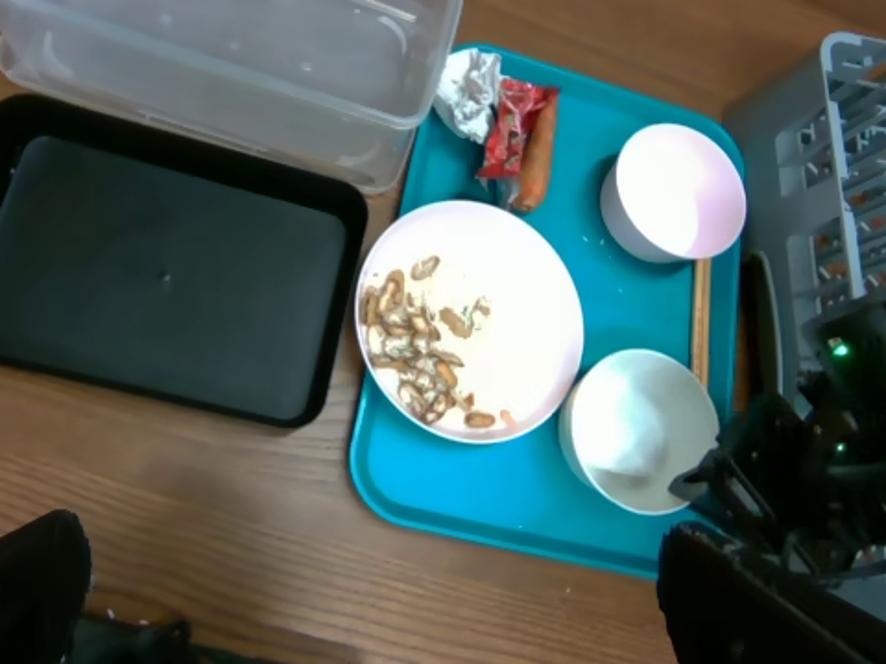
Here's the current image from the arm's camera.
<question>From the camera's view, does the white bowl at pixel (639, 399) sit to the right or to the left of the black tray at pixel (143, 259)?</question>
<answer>right</answer>
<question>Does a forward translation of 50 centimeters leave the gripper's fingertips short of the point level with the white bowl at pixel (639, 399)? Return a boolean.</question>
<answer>false</answer>
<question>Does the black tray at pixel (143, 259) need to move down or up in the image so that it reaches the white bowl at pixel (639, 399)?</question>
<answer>down</answer>
